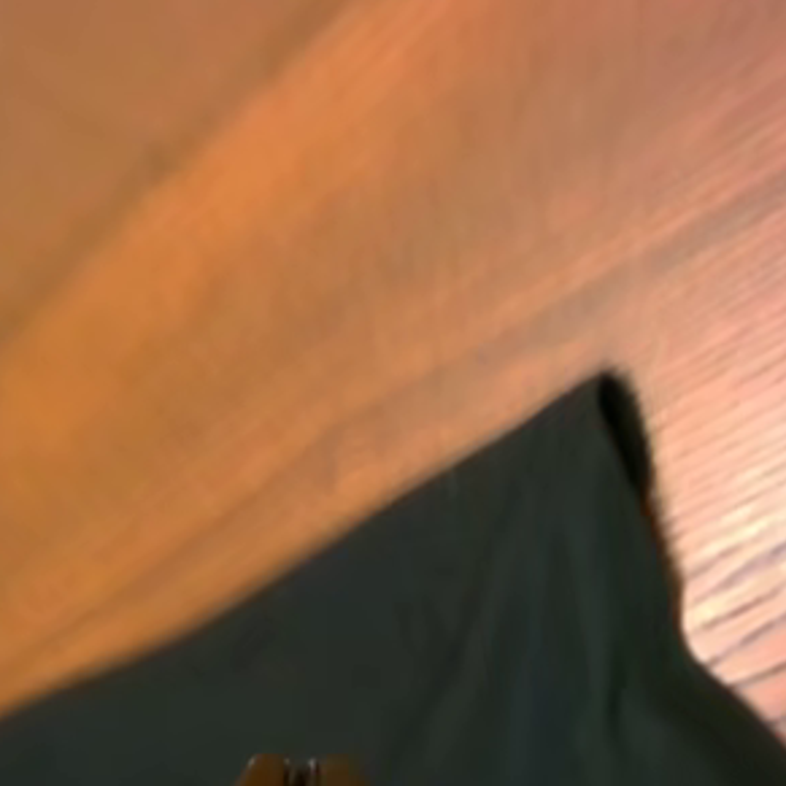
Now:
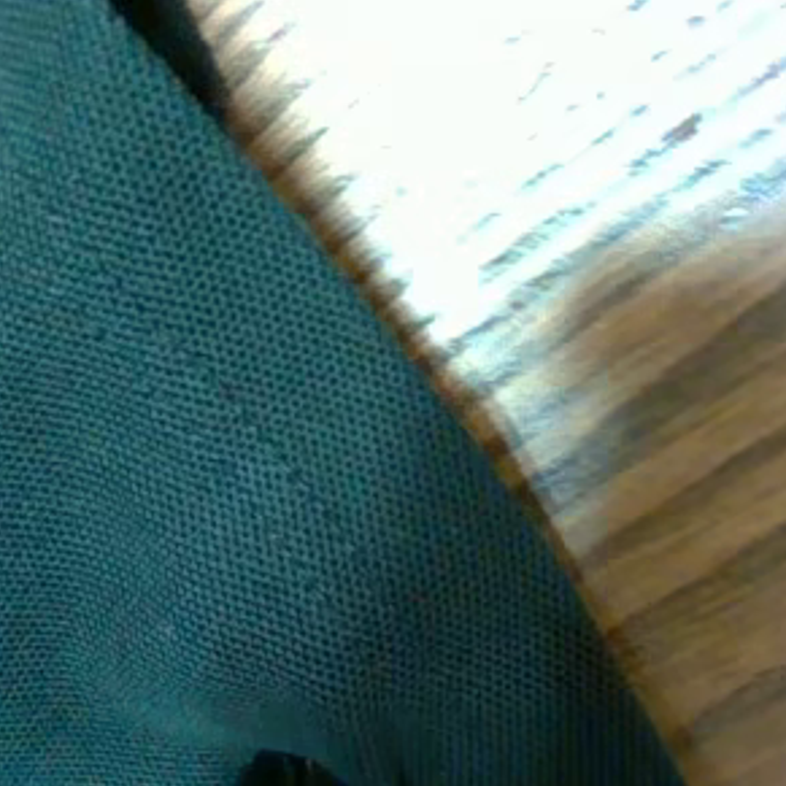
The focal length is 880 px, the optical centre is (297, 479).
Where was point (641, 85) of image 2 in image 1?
out of view
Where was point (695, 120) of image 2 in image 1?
out of view
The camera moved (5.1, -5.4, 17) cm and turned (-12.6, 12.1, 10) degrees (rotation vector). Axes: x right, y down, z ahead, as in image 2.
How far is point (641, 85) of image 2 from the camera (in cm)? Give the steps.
Match in image 1: out of view, so can't triangulate
Depth by eye ≈ 7.6 cm
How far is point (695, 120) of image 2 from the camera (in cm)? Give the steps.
Match in image 1: out of view, so can't triangulate
Depth by eye ≈ 7.5 cm
